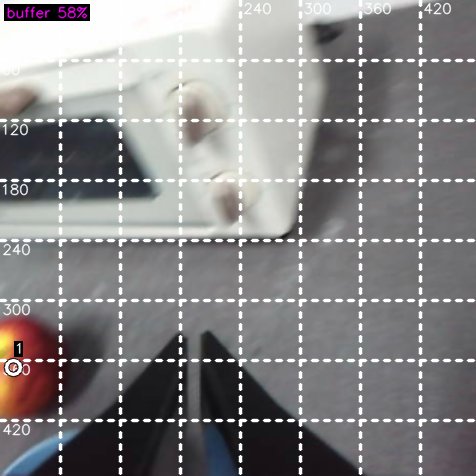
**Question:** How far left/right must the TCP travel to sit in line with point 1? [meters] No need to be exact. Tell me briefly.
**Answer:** 0.13 m left.

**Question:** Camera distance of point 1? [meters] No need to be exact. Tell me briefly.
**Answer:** Looks like 0.34 m.

